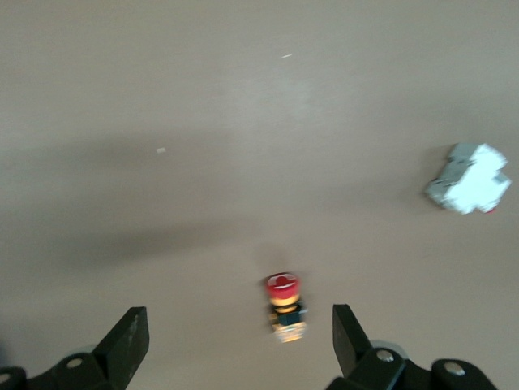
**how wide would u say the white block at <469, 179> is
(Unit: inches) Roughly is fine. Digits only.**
3

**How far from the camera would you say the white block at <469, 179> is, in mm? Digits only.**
368

